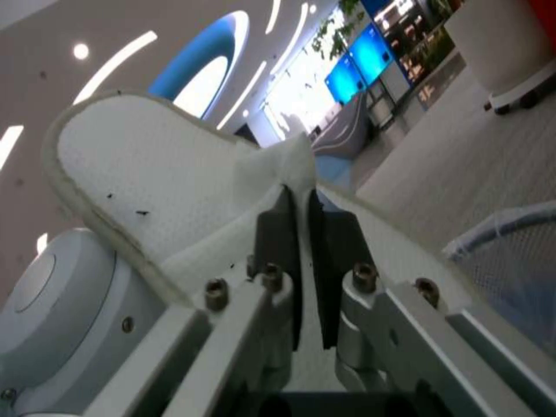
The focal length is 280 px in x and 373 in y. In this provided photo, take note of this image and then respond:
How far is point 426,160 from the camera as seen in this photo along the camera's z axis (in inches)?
79.12

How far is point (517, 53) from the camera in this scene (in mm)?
1294

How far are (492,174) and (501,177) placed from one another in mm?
71

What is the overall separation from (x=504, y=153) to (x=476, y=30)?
1.632 feet

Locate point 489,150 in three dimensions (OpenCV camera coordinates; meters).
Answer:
(1.011, -0.198, 1.338)

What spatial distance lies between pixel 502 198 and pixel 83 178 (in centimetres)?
119.6

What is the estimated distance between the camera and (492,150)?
1.313 m

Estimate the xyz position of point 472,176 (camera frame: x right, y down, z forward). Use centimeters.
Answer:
(87.8, -9.9, 126.4)

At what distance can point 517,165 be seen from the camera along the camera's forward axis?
1.042m

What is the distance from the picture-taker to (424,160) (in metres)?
2.042

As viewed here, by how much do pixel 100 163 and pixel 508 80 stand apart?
1.774 meters

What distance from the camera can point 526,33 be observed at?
1251 millimetres

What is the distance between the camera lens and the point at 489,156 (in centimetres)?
127.7

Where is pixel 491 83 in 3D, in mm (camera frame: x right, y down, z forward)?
(1101, -471, 1442)

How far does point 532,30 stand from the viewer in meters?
1.241

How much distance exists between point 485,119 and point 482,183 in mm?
759

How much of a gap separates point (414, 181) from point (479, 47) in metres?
0.671

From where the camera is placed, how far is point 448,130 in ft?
7.055
